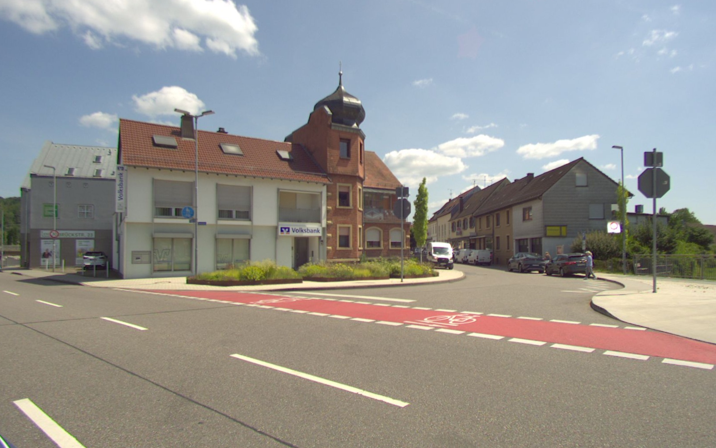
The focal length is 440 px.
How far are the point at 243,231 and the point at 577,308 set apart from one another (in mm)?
21106

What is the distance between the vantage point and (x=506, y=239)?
48.9 metres

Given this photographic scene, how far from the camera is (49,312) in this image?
37.3 ft

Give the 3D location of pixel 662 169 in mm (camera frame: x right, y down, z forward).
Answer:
(9198, -1602, 13264)

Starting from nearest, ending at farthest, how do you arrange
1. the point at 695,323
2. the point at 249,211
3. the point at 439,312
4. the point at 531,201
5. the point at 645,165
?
the point at 695,323 → the point at 439,312 → the point at 645,165 → the point at 249,211 → the point at 531,201

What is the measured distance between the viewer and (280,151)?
3227 centimetres

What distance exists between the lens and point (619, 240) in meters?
32.5

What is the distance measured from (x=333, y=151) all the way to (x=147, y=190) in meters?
12.0

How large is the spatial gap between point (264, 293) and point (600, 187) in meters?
34.8

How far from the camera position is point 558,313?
9.60 metres

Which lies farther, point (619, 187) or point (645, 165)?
point (619, 187)

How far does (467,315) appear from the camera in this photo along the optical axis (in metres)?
9.52

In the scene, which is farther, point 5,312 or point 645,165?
point 645,165

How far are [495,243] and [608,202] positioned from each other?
15.1 metres

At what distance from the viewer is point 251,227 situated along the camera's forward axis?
2746 cm

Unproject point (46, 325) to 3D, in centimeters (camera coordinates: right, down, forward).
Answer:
(-642, 203, 908)

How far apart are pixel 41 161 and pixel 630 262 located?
53.0 m

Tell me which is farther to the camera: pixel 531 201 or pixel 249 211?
pixel 531 201

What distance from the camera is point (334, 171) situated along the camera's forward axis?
30.5 meters

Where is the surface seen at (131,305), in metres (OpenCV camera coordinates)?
(-6.55, 2.29, 12.79)

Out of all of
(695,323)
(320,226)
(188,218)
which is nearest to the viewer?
(695,323)

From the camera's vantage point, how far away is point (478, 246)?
5980 centimetres

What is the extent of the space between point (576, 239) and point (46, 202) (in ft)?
160
